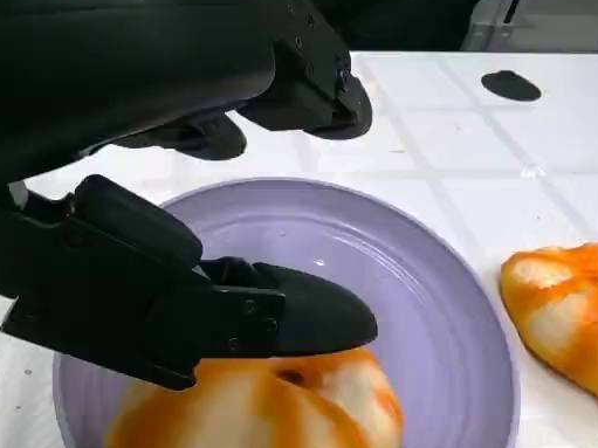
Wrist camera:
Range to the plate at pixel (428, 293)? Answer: Roughly 24.5 cm from the viewpoint.
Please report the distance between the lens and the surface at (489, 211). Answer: I'd say 31.9 cm.
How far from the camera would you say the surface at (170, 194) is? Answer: Estimated at 29.9 cm.
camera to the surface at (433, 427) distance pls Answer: About 19.9 cm.
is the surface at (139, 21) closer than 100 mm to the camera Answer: Yes
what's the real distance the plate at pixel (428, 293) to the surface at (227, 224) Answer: Approximately 11.5 cm.
